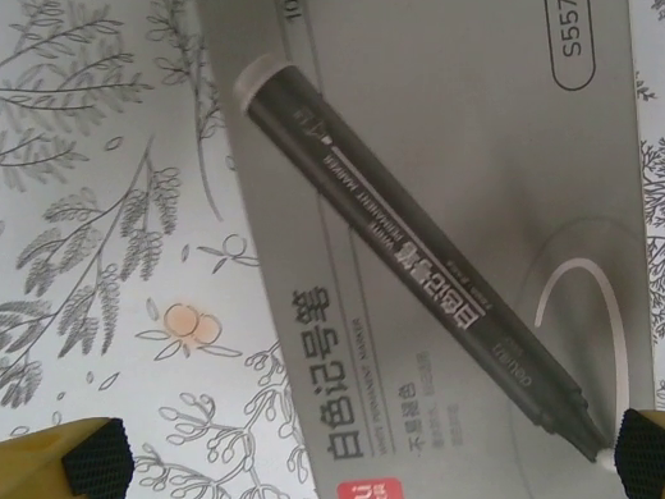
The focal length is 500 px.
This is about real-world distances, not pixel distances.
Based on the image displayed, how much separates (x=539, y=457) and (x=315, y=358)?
0.058 m

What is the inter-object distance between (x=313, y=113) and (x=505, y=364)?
69 millimetres

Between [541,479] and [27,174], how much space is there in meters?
0.162

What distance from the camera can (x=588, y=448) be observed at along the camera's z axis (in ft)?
0.371

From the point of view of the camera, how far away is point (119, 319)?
0.157 m

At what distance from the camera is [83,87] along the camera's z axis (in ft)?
0.465

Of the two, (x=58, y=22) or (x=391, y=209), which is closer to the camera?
(x=391, y=209)

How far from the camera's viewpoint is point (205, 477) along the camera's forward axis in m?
0.166

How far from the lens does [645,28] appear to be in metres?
0.122

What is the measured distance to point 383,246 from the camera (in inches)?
4.22

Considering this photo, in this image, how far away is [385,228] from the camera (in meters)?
0.107

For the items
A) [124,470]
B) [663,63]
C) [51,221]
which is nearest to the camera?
[124,470]

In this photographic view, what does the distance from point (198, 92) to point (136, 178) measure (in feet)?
0.101

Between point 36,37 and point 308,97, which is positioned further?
point 36,37

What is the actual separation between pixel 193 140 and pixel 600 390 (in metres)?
0.123

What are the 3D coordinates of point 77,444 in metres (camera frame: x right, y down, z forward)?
(-0.040, 0.031, 0.081)

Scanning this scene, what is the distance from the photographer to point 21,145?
14.7 centimetres

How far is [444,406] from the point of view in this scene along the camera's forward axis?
0.372 feet

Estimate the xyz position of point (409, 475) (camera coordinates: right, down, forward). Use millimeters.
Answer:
(19, 54, 119)

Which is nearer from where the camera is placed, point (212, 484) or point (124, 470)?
point (124, 470)

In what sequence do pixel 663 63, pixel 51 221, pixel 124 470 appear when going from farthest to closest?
pixel 51 221, pixel 663 63, pixel 124 470

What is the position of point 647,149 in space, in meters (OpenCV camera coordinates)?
(0.085, -0.027, 0.129)

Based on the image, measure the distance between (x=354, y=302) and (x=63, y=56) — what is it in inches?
4.16
